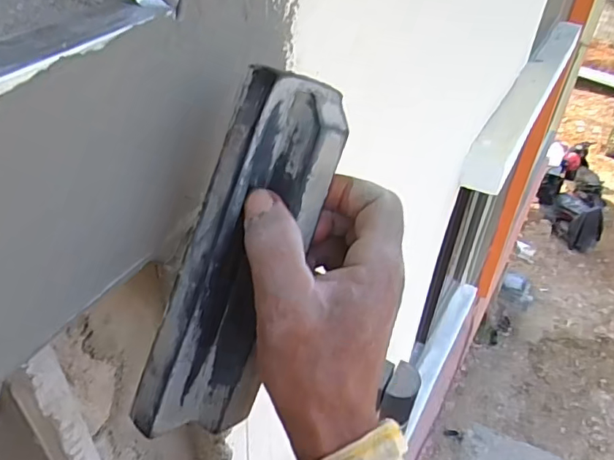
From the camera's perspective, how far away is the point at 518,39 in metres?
1.522

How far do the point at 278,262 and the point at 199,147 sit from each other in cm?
8.7

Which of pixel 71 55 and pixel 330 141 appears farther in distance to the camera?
pixel 330 141

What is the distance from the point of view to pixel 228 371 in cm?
29.0

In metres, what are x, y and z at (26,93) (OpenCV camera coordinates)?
(-0.097, -0.048, 0.184)

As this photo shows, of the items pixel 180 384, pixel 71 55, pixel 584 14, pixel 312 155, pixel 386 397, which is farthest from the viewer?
pixel 584 14

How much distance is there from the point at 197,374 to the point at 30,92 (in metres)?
0.170

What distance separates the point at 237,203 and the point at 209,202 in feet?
0.046

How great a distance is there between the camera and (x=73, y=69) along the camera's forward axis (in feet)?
0.649

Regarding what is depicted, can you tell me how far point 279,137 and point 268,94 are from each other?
0.025 metres

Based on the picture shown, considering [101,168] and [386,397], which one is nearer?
[101,168]

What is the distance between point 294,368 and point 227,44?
0.168 metres

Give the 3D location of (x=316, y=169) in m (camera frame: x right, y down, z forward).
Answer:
(0.004, -0.030, 0.261)

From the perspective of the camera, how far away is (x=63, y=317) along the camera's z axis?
242mm

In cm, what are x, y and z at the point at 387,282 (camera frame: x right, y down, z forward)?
(3.8, 2.5, 25.4)

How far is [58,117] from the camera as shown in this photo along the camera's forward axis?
20.0 centimetres

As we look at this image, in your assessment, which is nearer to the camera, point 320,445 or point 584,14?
point 320,445

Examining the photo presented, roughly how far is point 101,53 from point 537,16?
1.547 metres

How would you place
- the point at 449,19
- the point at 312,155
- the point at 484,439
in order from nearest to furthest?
the point at 312,155 < the point at 484,439 < the point at 449,19

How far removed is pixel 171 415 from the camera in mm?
285

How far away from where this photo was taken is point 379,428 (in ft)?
0.842

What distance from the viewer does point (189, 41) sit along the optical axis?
252 mm

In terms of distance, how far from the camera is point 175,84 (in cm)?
25.4
